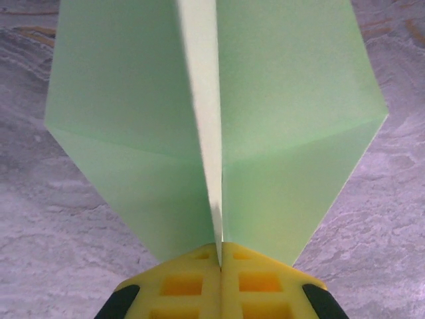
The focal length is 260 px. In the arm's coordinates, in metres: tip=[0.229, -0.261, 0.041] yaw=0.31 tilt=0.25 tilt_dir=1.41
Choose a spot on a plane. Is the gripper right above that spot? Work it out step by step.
Plane: pixel (132, 120)
Going straight down, the gripper lands at: (212, 223)
Error right in the picture ≈ -0.029 m
Error up in the picture ≈ 0.048 m
Picture right, in the arm's axes = (cos(yaw), sin(yaw)) = (cos(0.31), sin(0.31)) = (0.952, 0.305)
Picture up, in the arm's axes = (-sin(yaw), cos(yaw)) = (-0.305, 0.952)
Move = error right · picture right + error up · picture up = -0.029 · (0.952, 0.305) + 0.048 · (-0.305, 0.952) = (-0.042, 0.037) m
Goal = tip + move = (0.229, -0.261) + (-0.042, 0.037) = (0.187, -0.224) m
Distance to move = √((-0.042)² + 0.037²) = 0.056 m
Lined up (within 0.02 m)? 0.056 ≥ 0.02, so no
